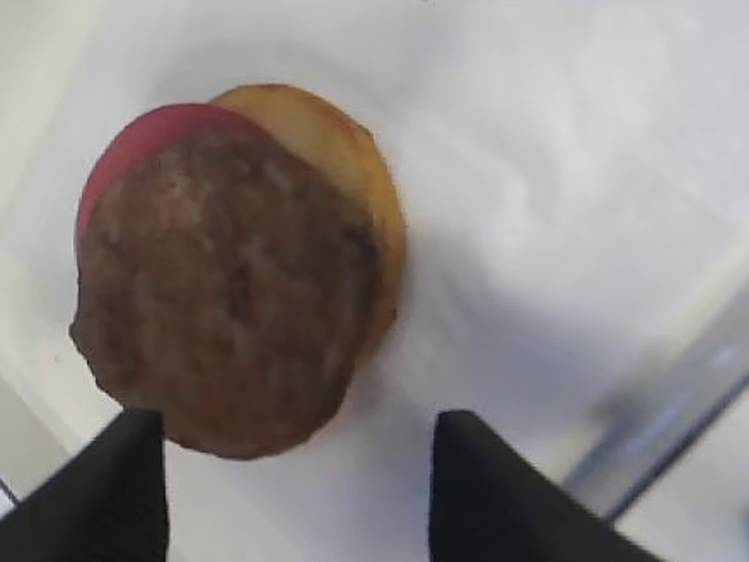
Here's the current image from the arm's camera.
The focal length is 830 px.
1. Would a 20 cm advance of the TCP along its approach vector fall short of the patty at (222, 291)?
no
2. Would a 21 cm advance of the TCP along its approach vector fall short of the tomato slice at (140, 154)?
no
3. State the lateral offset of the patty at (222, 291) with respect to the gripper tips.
20 mm left
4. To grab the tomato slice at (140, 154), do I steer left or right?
left
